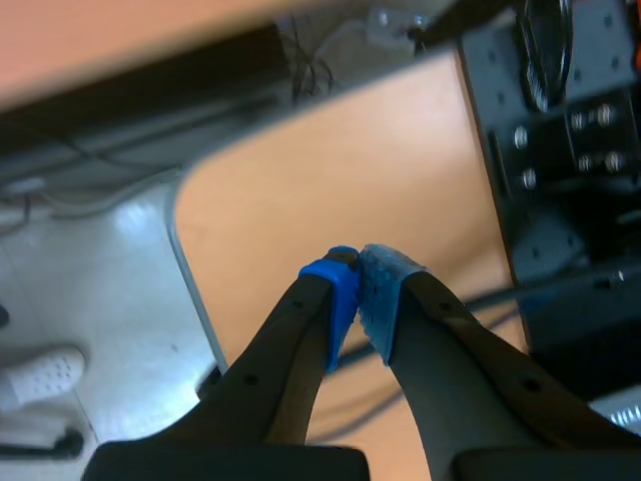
### How far from the surface at (535, 193) is the surface at (4, 334), in centimetres? Just the number.
128.3

### How far from the camera would you say the surface at (4, 334) is, in centimetres? Just the number.
103.8

### For the surface at (51, 363) and the surface at (537, 149), whose distance to the camera is larger?
surface at (51, 363)

### Let me know whether the surface at (581, 276) is farther from the camera than 60 cm. (yes/no)
no

### Is the surface at (132, 206) farther from the camera than the surface at (535, 193)? (yes/no)
yes

### From the camera, how far is the surface at (90, 285), in centimetres? Just the number.
103.5

### Distance, the surface at (537, 149) to the surface at (51, 363), in centimetres? Just the number.
119.1

### How far from the surface at (90, 285) is the surface at (132, 206), in centimetres? Just the number.
24.1

